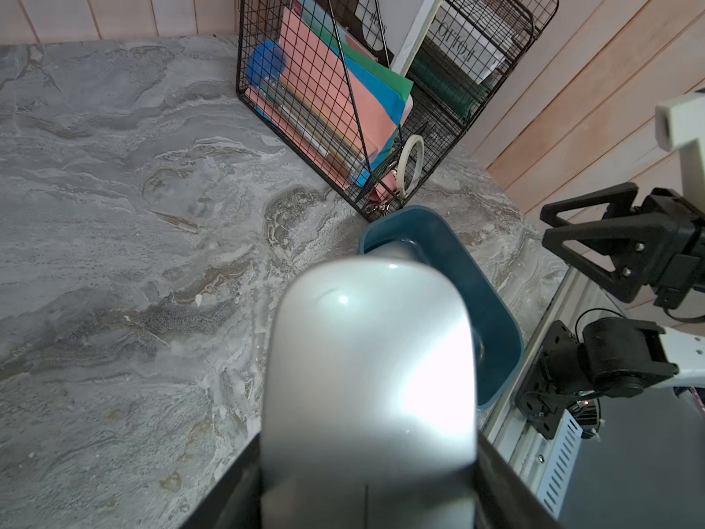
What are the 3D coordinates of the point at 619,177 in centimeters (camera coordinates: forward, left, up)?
(55.9, -52.4, 15.9)

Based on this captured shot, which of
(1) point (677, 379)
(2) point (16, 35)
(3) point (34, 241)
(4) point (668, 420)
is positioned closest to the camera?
(3) point (34, 241)

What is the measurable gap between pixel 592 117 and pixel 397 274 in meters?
0.693

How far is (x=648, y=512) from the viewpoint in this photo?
0.420m

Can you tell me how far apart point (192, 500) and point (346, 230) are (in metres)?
0.321

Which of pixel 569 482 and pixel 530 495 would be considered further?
pixel 569 482

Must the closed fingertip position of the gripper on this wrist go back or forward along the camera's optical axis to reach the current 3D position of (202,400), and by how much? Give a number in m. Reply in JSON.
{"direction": "forward", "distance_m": 0.191}

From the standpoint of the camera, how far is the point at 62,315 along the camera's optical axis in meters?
0.275

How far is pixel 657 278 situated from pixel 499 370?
0.203 meters

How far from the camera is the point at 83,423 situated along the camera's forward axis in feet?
0.821

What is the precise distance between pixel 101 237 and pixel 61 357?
0.369ft

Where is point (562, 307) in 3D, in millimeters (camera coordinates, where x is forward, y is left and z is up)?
(544, -400, -76)

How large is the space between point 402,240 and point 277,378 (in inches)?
15.65

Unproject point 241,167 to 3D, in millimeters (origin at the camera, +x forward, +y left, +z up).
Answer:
(412, 150, 122)

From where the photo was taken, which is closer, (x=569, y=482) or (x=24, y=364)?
(x=24, y=364)

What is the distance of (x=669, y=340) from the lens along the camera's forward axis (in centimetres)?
33.6

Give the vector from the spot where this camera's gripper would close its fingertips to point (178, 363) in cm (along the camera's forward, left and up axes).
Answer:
(19.7, 17.1, -3.7)

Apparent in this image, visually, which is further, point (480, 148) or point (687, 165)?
point (480, 148)

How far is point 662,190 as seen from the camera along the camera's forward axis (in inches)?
9.73

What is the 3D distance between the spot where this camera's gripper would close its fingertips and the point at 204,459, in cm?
24.7

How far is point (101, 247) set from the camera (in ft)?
1.016

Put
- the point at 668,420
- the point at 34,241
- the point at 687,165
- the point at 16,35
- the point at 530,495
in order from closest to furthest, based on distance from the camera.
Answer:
the point at 530,495, the point at 687,165, the point at 34,241, the point at 16,35, the point at 668,420

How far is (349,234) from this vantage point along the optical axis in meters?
0.434

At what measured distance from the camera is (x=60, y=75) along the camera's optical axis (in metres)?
0.371

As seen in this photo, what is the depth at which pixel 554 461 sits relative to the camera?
0.400 m

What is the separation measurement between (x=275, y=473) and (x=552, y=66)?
0.735m

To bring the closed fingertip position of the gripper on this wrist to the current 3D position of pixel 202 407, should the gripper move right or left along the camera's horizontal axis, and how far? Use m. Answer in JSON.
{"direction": "left", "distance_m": 0.145}
